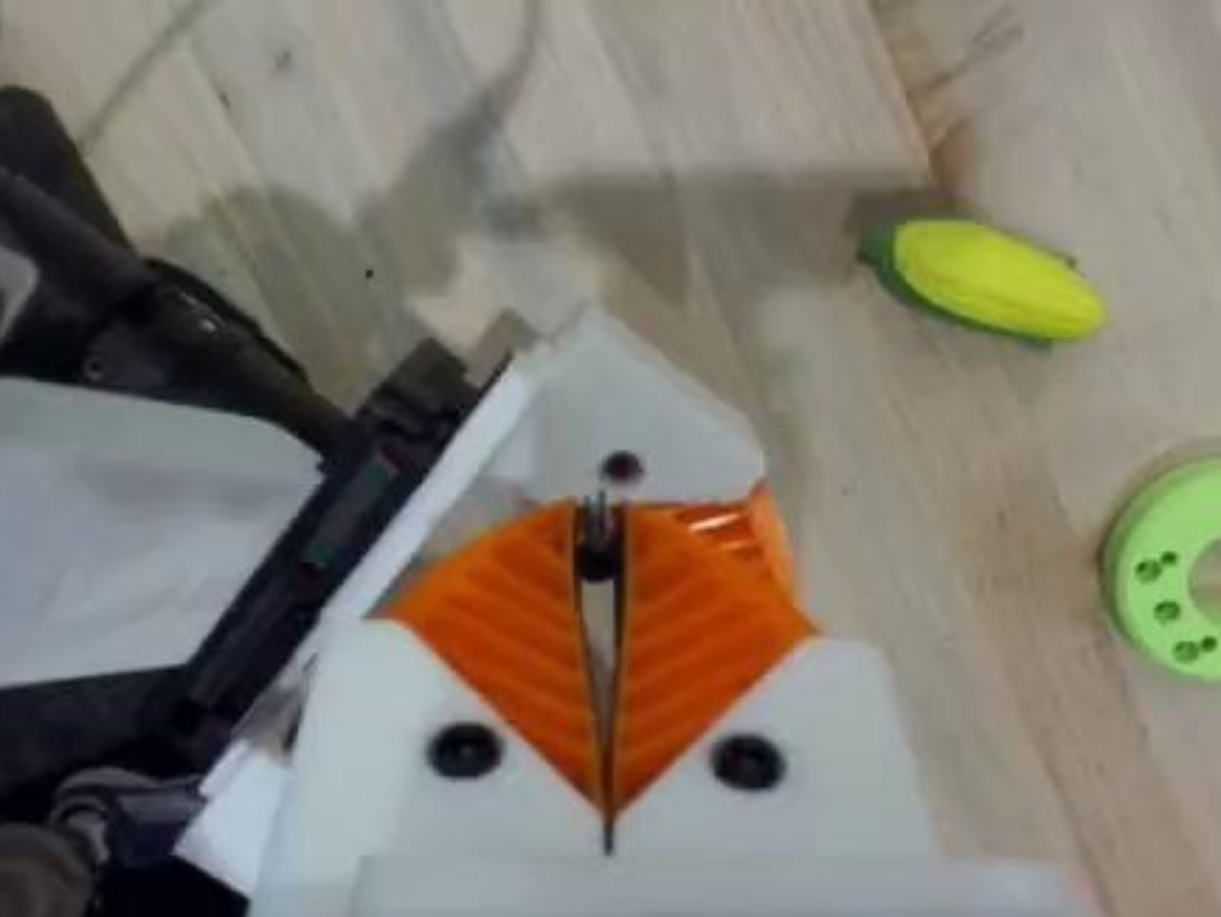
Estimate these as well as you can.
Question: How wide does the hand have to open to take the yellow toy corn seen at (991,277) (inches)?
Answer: 1.4

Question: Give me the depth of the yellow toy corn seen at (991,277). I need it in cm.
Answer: 36.2

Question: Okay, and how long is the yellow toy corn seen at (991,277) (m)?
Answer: 0.092

